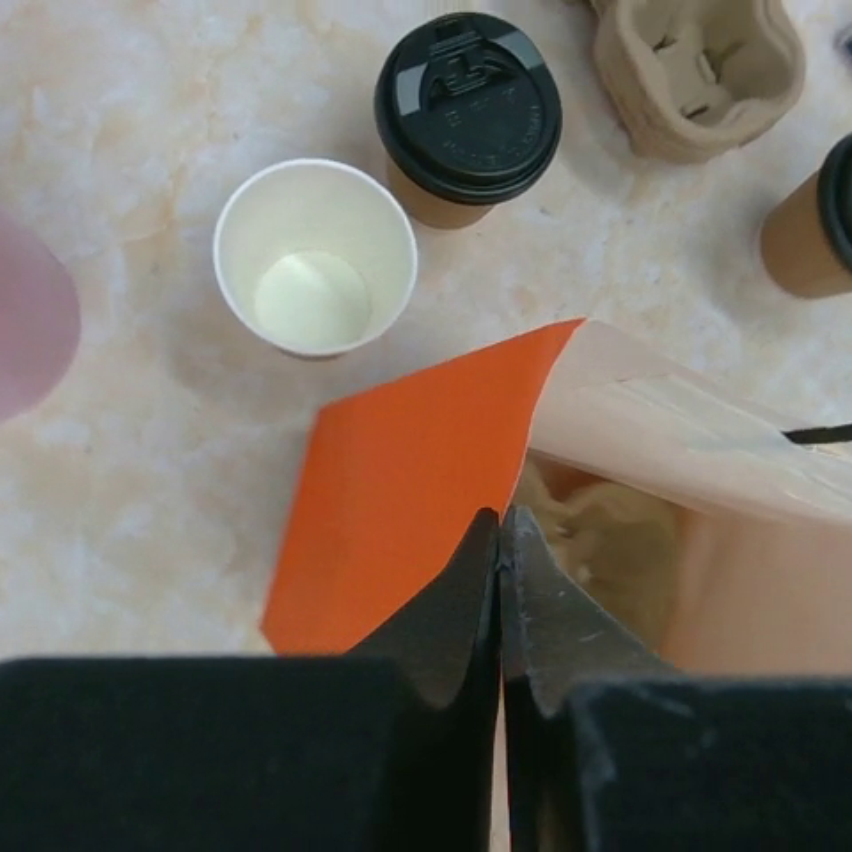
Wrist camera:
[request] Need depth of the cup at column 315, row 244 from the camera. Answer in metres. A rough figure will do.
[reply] 0.42 m
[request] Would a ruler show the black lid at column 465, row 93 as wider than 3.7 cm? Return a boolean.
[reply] true
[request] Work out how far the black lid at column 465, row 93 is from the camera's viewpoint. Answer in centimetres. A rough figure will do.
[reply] 35 cm
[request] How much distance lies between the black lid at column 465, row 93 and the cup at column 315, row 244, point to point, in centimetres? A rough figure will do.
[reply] 12 cm
